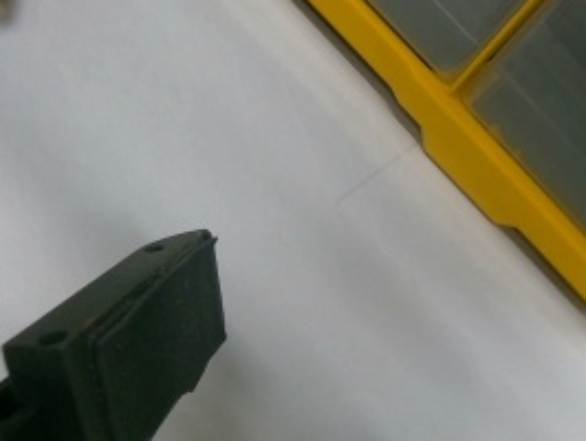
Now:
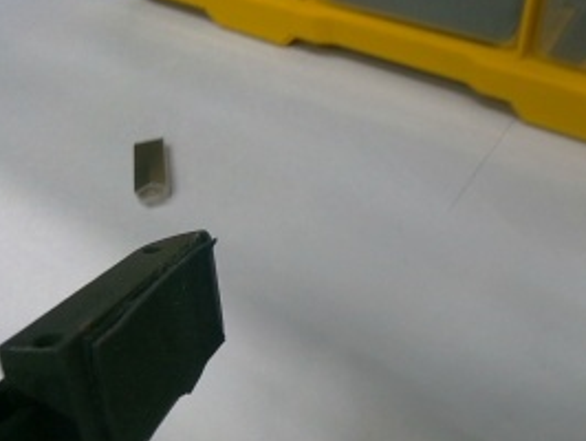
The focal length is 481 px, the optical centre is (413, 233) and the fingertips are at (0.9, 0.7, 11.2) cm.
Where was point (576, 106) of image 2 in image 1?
[473, 161]
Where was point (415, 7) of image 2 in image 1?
out of view
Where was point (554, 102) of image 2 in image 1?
[457, 148]
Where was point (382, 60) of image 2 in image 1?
[316, 14]
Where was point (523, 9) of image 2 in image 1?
[472, 59]
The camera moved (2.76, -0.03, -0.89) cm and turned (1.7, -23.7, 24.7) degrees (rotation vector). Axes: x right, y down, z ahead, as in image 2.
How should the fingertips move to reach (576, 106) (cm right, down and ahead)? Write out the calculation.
Match in image 1: (473, 161)
Lens distortion: small
Without the rotation = (473, 161) rotated by (-1.7, 23.7, -24.7) degrees = (651, 99)
Disparity in x = 651 − 576 = 75 px
Pixels from centre = 651 − 413 = 238 px
Depth = (focal length × move right − pixels from centre × move ahead) / disparity = (481 × 2.76 − 238 × (-0.89)) / 75 = (1327.56 − (-211.82)) / 75 = 1539.38 / 75 = 20.5 cm
Right of the camera = (x − centre x) × depth / focal length = (576 − 413) × 20.5 / 481 = 6.9 cm
Down from the camera = (y − centre y) × depth / focal length = (106 − 233) × 20.5 / 481 = -5.4 cm
Offset = (right, down, depth) − fingertips = (6.9, -5.4, 20.5) − (0.9, 0.7, 11.2) = (6.0, -6.1, 9.3) cm
Between the fingers? no
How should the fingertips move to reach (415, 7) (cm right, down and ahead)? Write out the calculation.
Match in image 1: out of view, so can't triangulate
Depth ≈ 22.1 cm
Right of the camera = (x − centre x) × depth / focal length = (415 − 413) × 22.1 / 481 = 0.1 cm
Down from the camera = (y − centre y) × depth / focal length = (7 − 233) × 22.1 / 481 = -10.4 cm
Offset = (right, down, depth) − fingertips = (0.1, -10.4, 22.1) − (0.9, 0.7, 11.2) = (-0.8, -11.1, 10.9) cm
Between the fingers? no
